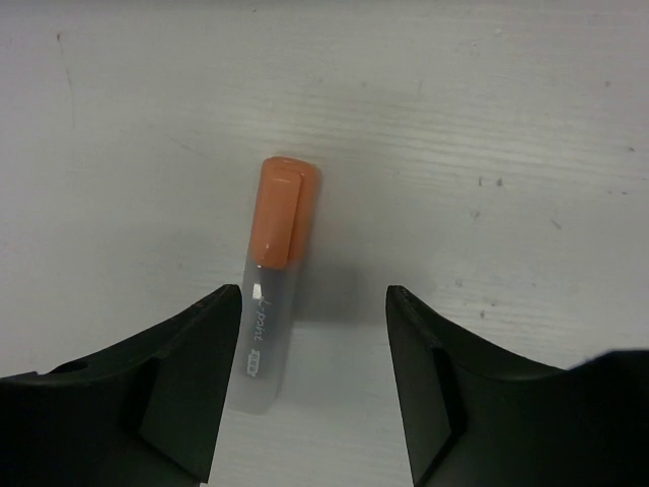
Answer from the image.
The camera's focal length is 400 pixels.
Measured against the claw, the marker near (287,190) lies left.
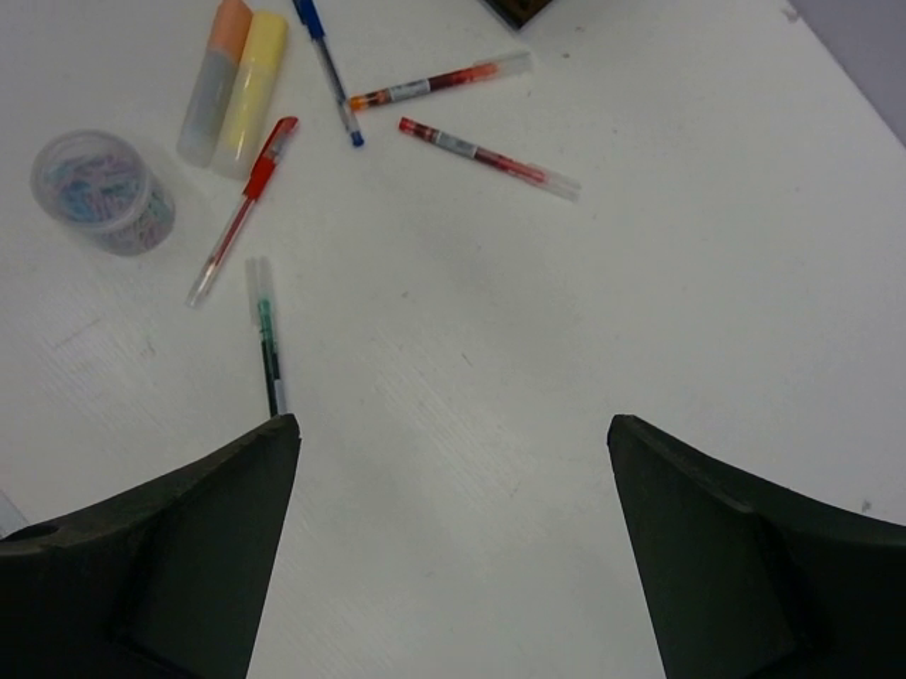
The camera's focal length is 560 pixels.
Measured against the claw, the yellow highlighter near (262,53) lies left.
